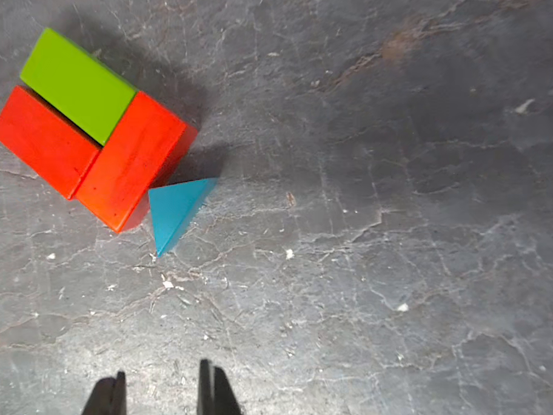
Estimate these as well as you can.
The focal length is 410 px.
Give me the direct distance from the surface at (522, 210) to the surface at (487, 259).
Around 24 millimetres.

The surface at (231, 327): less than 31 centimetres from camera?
Yes

